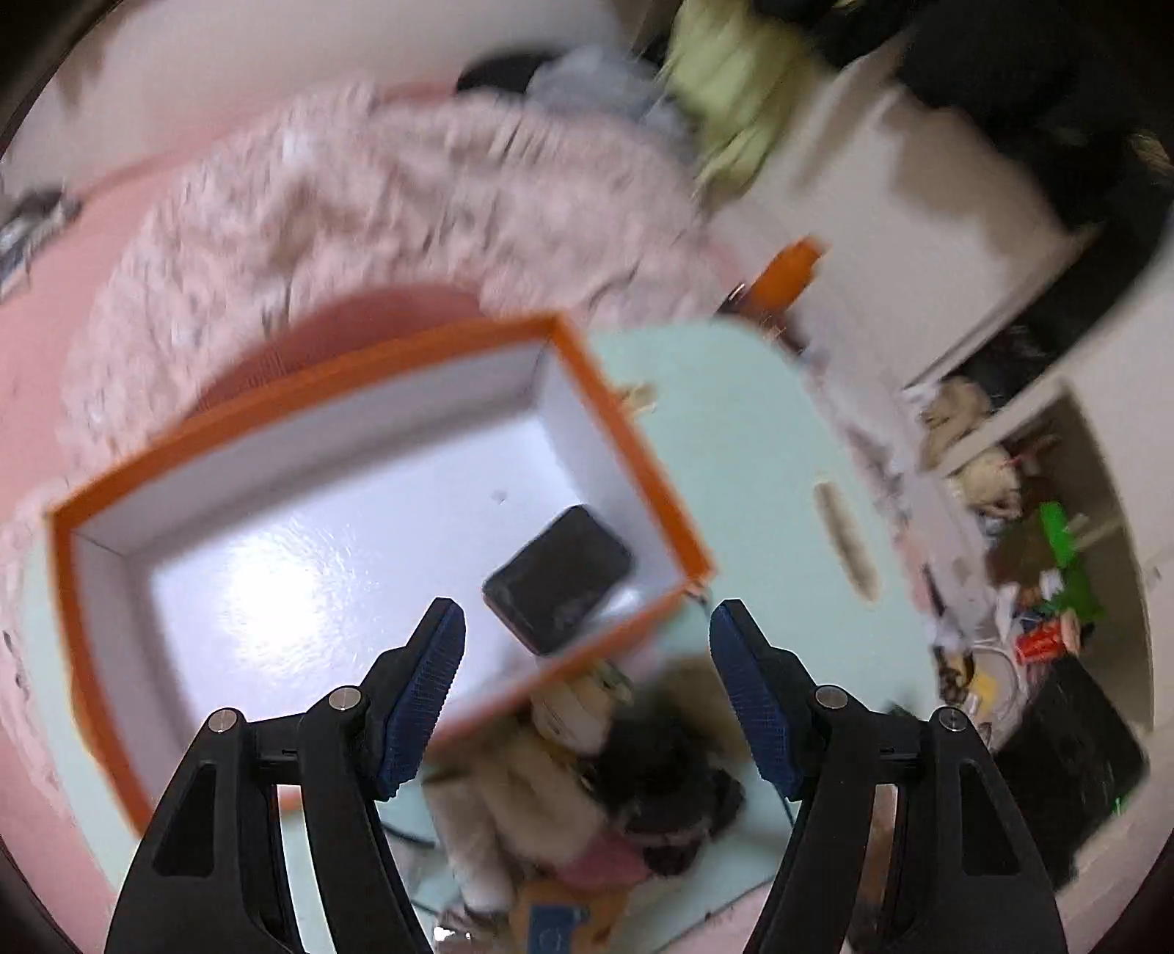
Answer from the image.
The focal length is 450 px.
Q1. If the robot was trying to centre the orange-rimmed box at 246,564, did its aim overshoot to the right?
A1. Yes

Q2. Would nudging the camera leftward bring the orange-rimmed box at 246,564 closer to the middle of the view?
A2. Yes

